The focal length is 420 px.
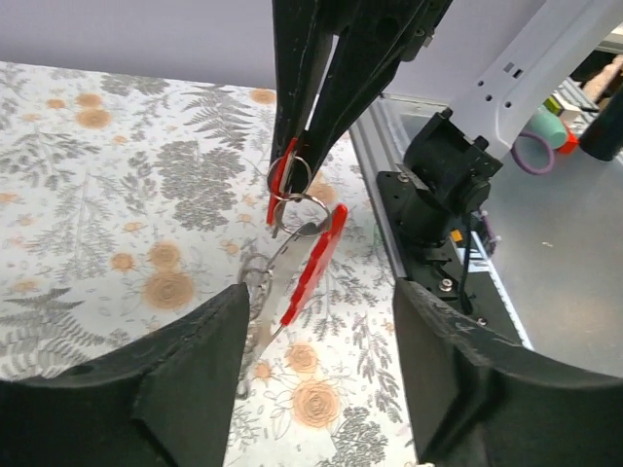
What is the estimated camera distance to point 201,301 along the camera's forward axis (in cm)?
40.0

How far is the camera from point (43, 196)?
44.6 cm

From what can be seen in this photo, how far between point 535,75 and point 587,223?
337 mm

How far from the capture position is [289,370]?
371 mm

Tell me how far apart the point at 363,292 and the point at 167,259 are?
203 mm

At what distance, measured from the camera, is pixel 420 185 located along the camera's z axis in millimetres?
437

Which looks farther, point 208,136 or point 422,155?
point 208,136

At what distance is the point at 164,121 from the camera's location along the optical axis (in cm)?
56.3

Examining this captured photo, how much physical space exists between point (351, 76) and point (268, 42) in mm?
555

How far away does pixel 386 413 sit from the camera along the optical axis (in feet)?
1.186

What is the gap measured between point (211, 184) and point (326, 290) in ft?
0.626

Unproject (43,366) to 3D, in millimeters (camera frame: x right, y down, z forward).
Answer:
(-213, 106, 336)

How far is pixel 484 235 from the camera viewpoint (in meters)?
0.531

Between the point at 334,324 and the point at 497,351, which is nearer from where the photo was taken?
the point at 497,351

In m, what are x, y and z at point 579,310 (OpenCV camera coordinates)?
(0.316, 0.091, 0.478)

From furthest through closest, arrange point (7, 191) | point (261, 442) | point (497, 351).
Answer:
point (7, 191)
point (261, 442)
point (497, 351)

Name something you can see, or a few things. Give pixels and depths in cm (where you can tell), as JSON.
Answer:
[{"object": "black rail", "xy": [486, 294], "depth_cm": 46.6}, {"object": "keyring", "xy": [289, 178]}, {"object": "white-and-red fob", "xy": [312, 261]}]

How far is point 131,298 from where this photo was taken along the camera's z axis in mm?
389
